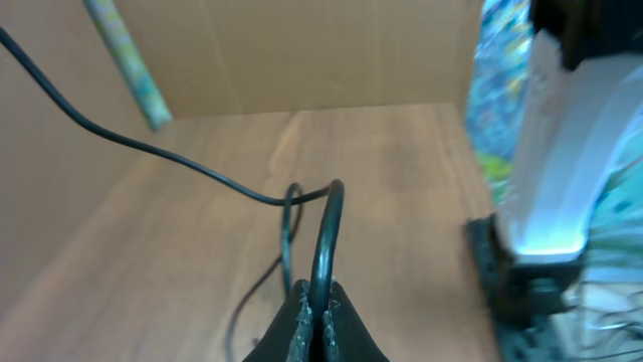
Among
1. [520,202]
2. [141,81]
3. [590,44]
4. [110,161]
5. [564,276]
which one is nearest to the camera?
[590,44]

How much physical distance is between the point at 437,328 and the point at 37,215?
689mm

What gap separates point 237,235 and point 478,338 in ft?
1.329

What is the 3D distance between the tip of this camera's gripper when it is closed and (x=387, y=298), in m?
0.403

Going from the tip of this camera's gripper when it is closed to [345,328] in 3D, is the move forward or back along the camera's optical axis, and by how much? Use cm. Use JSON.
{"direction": "back", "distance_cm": 3.0}

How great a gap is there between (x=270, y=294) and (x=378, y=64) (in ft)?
1.884

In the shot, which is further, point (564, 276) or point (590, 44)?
point (564, 276)

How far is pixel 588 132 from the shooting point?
0.199 metres

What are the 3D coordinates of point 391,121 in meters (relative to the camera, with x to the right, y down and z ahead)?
(0.167, -0.146, 0.792)

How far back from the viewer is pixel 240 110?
902 millimetres

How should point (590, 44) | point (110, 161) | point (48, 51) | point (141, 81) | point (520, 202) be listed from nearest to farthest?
point (590, 44), point (520, 202), point (48, 51), point (110, 161), point (141, 81)

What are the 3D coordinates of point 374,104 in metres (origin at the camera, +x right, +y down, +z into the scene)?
(0.135, -0.201, 0.852)

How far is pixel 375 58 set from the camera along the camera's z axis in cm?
77.2

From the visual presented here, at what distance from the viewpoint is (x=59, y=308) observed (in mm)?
521

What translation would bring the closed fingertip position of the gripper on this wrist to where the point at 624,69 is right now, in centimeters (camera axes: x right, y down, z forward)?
(15.8, -9.2, 7.3)

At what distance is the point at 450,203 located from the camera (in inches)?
22.66

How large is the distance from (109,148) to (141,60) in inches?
9.93

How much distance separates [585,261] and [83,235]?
30.76 inches

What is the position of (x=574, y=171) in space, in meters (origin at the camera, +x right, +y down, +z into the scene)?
(0.171, -0.007, 0.220)

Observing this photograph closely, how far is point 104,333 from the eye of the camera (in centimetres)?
47.9

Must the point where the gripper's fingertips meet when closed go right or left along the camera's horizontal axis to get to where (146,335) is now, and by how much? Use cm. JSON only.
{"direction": "left", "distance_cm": 25.4}

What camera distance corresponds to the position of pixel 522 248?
27.6 centimetres

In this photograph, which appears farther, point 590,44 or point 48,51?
point 48,51

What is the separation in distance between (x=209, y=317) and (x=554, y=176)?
1.507 ft

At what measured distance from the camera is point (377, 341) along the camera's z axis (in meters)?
0.423

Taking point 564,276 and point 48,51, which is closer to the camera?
point 564,276

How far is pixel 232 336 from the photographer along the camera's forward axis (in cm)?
45.2
